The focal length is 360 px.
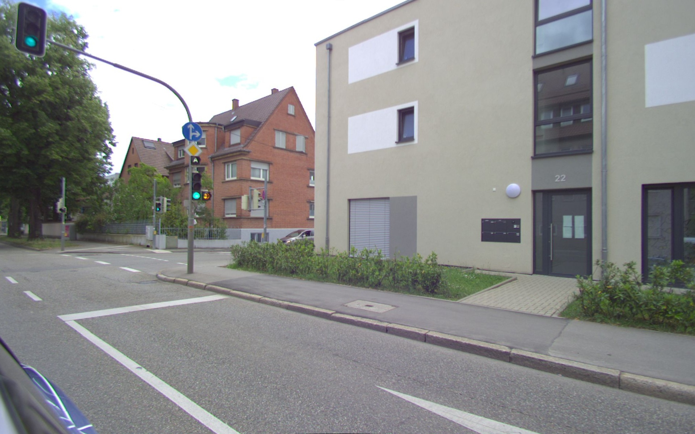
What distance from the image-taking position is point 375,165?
1406cm

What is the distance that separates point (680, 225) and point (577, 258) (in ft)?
7.32

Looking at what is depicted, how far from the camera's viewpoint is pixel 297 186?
31.5 m

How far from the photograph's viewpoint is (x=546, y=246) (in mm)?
10204

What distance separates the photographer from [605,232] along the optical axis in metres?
9.22

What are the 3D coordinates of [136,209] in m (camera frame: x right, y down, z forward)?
(-17.66, -0.54, 30.99)

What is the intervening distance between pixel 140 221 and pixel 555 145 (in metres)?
25.7

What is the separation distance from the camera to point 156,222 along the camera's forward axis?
910 inches

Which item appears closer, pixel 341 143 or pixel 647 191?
pixel 647 191

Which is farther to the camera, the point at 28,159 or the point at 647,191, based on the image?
the point at 28,159

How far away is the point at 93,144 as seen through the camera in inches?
1109

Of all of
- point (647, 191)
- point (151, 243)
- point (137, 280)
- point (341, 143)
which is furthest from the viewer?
point (151, 243)

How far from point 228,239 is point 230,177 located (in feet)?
15.6

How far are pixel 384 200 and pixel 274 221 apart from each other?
56.7ft

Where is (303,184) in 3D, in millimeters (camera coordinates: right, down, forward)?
(-3393, -2718, 32077)

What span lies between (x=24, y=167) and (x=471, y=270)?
31.1 meters

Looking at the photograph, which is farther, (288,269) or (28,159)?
(28,159)

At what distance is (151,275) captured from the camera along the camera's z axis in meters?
11.1

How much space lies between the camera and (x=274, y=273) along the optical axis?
1055 centimetres

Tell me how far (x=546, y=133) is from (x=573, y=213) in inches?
120

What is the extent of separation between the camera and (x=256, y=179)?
28.5 metres

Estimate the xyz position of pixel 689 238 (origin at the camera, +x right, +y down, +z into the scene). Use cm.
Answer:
(808, 52, 839)

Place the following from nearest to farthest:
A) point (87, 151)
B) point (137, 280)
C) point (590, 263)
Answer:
1. point (590, 263)
2. point (137, 280)
3. point (87, 151)
